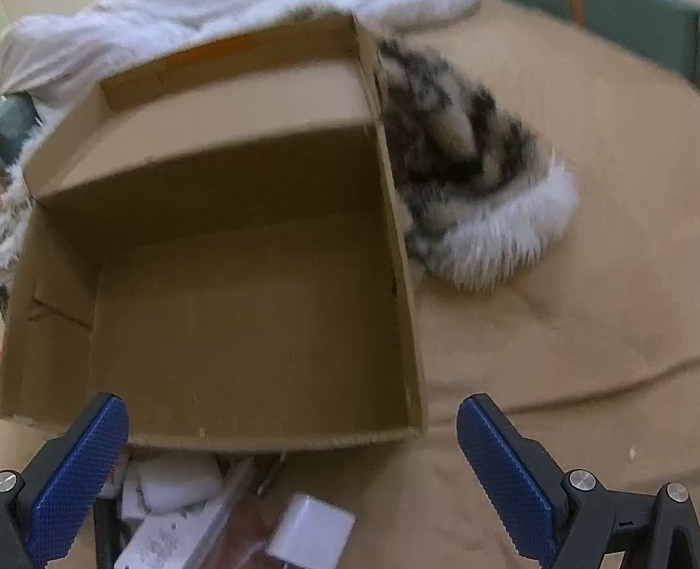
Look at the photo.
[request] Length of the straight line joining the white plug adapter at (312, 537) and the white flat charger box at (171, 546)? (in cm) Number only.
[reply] 9.1
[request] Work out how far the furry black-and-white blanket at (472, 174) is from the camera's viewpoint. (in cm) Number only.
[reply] 35.0
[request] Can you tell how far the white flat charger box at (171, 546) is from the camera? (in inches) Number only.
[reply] 7.4
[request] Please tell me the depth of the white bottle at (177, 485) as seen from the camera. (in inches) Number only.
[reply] 8.2
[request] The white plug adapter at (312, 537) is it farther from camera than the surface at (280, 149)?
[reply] nope
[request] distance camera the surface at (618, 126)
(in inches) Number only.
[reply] 19.1
